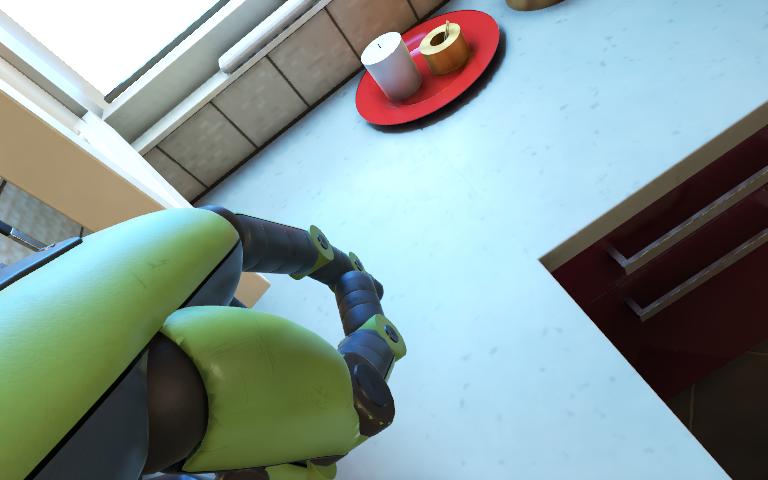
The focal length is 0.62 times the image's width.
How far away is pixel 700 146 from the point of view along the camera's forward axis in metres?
0.500

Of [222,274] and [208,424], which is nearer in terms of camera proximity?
[208,424]

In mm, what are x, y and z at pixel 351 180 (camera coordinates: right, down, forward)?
(-52, -95, 776)

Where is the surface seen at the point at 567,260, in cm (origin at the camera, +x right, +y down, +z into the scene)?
(20.6, 2.3, 54.3)

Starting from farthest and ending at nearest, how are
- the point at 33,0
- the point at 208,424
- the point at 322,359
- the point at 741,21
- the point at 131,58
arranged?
the point at 131,58 > the point at 33,0 > the point at 741,21 > the point at 322,359 > the point at 208,424

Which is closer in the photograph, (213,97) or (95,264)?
(95,264)

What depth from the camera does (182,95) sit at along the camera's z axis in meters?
0.931

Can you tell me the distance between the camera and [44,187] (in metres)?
0.285

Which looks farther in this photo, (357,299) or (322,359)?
(357,299)

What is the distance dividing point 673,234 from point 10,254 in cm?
89.0

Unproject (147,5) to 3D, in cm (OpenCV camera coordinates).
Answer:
(-162.6, -161.2, 332.6)

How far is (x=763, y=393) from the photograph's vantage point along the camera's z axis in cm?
108.7

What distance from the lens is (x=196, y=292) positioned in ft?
0.297

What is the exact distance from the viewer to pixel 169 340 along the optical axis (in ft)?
0.255

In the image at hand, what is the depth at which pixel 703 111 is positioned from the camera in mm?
520

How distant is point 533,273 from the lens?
20.36 inches

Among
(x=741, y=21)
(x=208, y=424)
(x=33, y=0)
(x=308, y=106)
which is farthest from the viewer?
(x=33, y=0)

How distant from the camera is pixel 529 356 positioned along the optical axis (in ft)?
1.542

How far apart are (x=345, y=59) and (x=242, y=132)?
24.8 centimetres

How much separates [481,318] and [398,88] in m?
0.440

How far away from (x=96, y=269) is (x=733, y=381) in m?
1.395

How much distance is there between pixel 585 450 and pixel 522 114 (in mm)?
431

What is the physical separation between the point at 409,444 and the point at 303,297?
272 millimetres
